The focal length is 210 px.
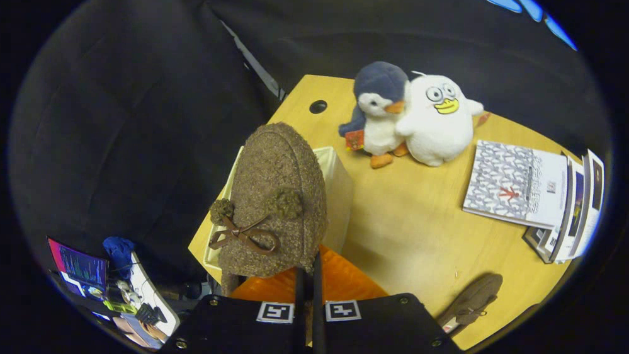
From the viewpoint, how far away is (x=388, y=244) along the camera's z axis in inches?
14.74

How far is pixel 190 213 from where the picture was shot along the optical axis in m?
0.908

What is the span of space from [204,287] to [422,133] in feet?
5.537

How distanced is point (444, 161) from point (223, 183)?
973mm

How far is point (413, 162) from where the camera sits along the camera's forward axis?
420 mm

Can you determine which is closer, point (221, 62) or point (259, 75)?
point (221, 62)

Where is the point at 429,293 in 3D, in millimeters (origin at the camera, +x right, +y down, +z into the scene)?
(225, 265, 295)

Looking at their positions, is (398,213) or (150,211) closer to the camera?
(398,213)

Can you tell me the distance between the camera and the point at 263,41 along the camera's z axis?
0.620 m

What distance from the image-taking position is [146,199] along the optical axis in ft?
2.246

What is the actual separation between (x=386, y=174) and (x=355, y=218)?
0.131 m

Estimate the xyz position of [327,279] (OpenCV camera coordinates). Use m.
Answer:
(0.007, 0.063, 0.098)

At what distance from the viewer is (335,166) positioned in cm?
31.1

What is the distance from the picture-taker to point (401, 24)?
0.343 m

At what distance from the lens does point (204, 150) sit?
829 mm

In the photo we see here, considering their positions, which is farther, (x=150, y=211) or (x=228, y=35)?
(x=150, y=211)

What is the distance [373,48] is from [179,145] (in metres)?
0.825

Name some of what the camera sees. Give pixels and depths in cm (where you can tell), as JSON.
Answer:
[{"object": "screen", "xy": [80, 269]}, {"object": "white duck", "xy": [438, 121], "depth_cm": 29.1}, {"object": "wooden table", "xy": [417, 227], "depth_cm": 36.5}, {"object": "grey-blue penguin", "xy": [378, 112], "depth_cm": 30.9}, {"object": "brown fuzzy shoe", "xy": [274, 197]}, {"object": "white storage box", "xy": [339, 184], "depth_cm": 33.2}]
